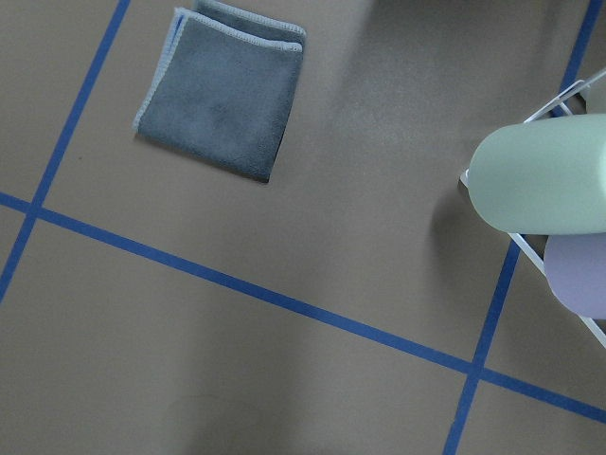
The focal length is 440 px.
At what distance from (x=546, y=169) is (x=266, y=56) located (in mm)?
246

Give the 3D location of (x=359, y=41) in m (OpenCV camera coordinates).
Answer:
(0.049, -0.164, 0.389)

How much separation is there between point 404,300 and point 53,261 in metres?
0.302

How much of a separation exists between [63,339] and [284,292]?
19.1 cm

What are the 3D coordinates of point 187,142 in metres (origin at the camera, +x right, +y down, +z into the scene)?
(-0.099, -0.071, 0.374)

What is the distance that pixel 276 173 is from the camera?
1.243 ft

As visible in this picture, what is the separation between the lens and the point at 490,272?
1.199 feet

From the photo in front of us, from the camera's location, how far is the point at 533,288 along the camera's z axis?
0.363 metres

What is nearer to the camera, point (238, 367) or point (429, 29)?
point (238, 367)

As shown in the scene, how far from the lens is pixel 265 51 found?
383 mm

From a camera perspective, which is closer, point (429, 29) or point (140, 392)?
point (140, 392)

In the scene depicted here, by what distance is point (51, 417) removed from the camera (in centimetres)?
36.3

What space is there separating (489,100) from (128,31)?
12.88 inches

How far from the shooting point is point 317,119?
383 millimetres

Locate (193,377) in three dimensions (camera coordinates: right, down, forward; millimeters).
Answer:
(-92, 126, 364)

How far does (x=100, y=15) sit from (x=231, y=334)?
310 mm

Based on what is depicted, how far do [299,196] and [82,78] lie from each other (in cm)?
22.3

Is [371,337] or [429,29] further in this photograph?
[429,29]

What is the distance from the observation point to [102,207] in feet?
1.247

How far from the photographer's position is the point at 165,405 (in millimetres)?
362

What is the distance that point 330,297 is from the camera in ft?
1.205
